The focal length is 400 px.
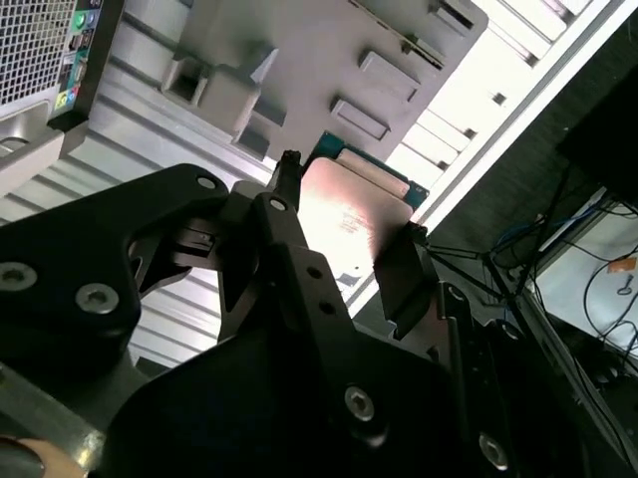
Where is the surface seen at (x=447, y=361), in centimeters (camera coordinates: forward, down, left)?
(8.6, 2.7, -2.8)

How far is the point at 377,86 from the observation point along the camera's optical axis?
35.5 centimetres

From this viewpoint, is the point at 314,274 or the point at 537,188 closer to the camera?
the point at 314,274

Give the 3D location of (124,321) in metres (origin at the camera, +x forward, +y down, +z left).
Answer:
(0.062, 0.013, 0.030)

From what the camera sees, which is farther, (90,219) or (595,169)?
(595,169)

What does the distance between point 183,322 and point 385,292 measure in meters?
0.450

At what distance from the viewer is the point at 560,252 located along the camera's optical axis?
1.305m

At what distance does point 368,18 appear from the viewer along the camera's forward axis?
0.327 m

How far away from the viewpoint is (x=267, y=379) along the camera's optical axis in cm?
6.9

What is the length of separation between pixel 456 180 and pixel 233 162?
0.232 m

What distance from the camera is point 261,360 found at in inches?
2.81

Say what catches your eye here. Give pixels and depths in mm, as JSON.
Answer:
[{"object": "cpu", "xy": [350, 211], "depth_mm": 146}]

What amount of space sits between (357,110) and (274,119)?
0.250 ft

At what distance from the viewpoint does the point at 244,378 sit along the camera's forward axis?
67 millimetres

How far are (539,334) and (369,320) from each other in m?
0.736

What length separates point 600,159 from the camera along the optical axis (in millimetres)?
1117

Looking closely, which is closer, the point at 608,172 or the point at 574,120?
the point at 608,172

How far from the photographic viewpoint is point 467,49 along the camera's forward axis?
0.337 m
